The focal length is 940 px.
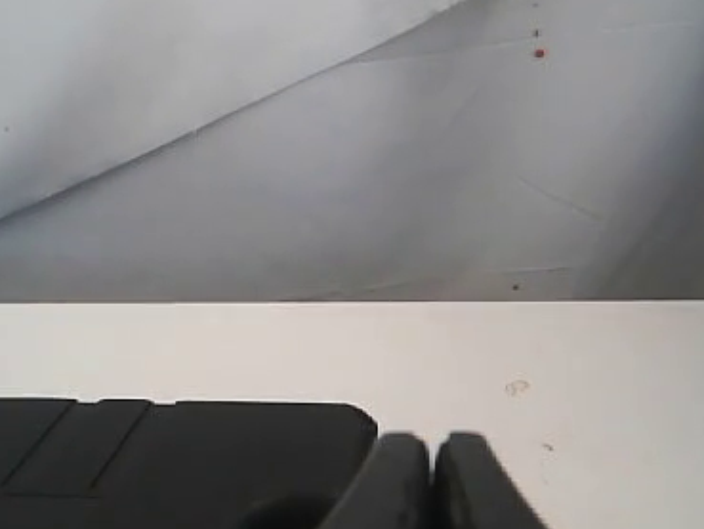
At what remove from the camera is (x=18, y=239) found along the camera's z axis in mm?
960

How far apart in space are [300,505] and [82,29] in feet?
1.98

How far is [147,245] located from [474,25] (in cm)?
38.7

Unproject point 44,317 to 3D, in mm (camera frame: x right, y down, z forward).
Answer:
(-224, 40, 709)

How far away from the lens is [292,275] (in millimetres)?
973

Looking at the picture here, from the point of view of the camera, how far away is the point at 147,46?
873mm

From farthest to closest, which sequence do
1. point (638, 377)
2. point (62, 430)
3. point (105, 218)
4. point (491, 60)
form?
point (105, 218), point (491, 60), point (638, 377), point (62, 430)

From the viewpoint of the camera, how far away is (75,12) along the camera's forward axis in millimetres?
862

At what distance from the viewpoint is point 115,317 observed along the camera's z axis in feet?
2.31

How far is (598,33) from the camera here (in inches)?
33.59

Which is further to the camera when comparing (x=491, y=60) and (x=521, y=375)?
(x=491, y=60)

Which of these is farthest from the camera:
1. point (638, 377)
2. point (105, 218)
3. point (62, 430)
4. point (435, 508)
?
point (105, 218)

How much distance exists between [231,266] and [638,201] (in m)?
0.41

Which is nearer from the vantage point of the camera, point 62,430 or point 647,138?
point 62,430

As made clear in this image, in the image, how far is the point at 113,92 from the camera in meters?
0.89

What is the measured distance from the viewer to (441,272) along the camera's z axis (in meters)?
0.96

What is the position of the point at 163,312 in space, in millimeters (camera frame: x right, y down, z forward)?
(-140, 36, 711)

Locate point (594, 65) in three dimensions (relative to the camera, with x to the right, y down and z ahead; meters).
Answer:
(0.225, -0.184, 0.866)

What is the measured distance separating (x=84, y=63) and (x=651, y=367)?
575 millimetres

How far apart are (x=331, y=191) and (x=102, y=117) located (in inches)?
8.78

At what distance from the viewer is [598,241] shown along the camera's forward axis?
94.0 cm

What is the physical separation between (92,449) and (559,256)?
2.022ft

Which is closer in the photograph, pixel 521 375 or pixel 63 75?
pixel 521 375
